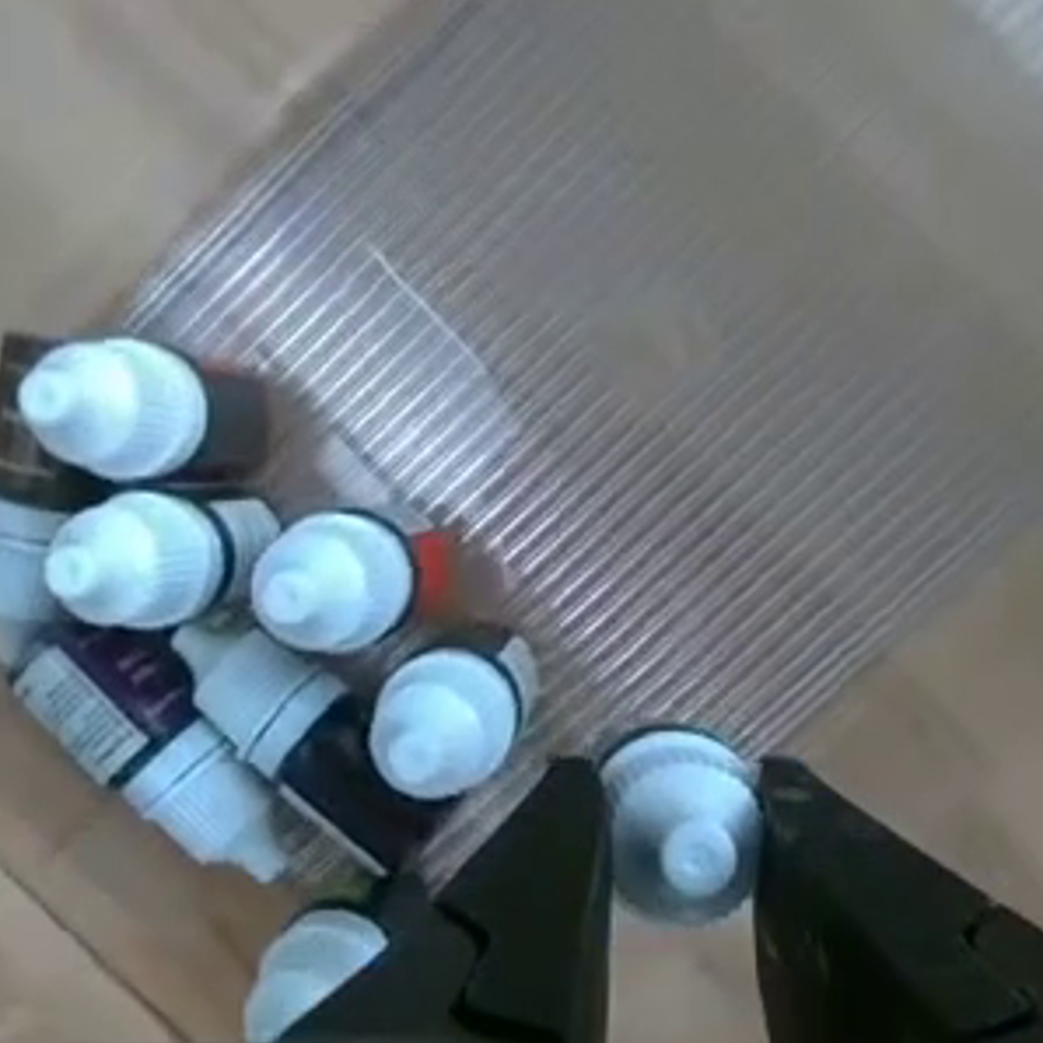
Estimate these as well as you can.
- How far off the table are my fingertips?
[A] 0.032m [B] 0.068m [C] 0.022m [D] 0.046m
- B
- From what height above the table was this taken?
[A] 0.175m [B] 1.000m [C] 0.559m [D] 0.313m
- A
